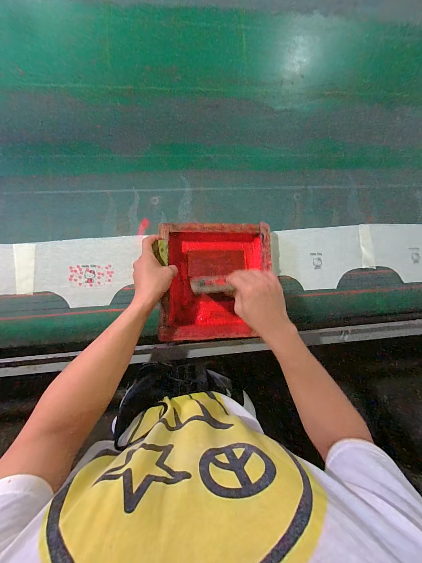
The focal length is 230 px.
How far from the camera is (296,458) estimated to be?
0.309 metres

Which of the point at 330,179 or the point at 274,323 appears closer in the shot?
the point at 274,323

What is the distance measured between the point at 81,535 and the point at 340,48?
3.537 feet

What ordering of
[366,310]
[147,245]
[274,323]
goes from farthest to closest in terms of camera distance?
1. [366,310]
2. [147,245]
3. [274,323]

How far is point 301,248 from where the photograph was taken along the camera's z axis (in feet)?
1.930

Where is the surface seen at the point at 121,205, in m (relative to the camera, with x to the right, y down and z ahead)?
(-0.209, -0.178, 0.549)

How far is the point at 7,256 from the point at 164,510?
558 millimetres

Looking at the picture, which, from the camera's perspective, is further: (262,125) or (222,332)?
(262,125)

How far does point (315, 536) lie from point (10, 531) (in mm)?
253

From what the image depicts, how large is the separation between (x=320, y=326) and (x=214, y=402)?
1.057ft

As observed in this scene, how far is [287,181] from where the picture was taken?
594 mm

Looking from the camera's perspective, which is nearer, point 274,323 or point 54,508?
point 54,508

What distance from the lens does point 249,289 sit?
386 millimetres

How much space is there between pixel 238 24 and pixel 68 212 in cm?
65.5

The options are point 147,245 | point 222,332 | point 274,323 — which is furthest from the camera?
point 222,332

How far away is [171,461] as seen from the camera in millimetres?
280

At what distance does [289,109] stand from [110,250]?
1.902 feet

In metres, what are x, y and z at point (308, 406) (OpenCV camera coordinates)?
(0.163, 0.209, 0.391)

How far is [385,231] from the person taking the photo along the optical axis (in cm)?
62.9

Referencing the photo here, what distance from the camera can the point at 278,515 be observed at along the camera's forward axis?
0.211 m

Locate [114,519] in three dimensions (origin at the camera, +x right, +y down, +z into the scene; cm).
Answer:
(-8.2, 20.1, 19.8)

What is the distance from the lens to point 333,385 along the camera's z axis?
0.382 m

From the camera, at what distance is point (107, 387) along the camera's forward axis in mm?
364
